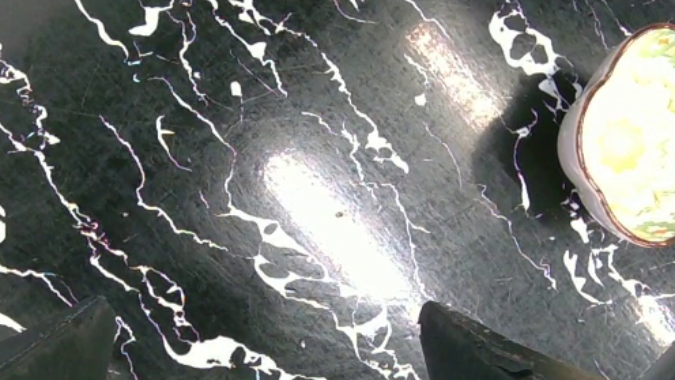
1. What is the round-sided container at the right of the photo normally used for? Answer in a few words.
Holding or serving food
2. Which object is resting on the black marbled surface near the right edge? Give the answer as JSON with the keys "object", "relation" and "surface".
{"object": "bowl", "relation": "on", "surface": "black marbled surface"}
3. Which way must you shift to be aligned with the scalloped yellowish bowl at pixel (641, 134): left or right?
right
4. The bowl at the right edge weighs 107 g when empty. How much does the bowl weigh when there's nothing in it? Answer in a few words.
107 g
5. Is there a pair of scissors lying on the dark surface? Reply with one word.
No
